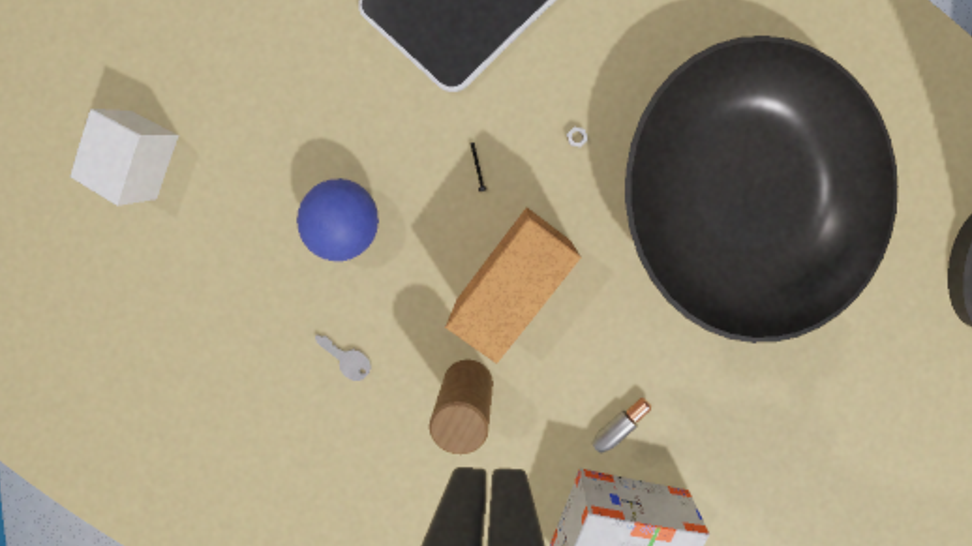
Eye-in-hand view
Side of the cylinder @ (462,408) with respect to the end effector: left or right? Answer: Compared with the jaws, the cylinder @ (462,408) is off to the left.
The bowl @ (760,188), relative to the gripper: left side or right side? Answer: With respect to the fingers, the bowl @ (760,188) is located on the right.
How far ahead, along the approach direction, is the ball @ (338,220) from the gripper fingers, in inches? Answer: Measured along the approach axis, the fingertips are short of the ball @ (338,220) by 6.8 inches.
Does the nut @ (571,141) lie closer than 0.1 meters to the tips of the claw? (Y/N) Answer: N
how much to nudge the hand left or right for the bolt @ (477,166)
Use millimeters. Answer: The arm's lateral step to align the jaws with the bolt @ (477,166) is 15 millimeters left.
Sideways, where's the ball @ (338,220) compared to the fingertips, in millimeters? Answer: The lateral move that lines the hand up with the ball @ (338,220) is 80 millimeters left.
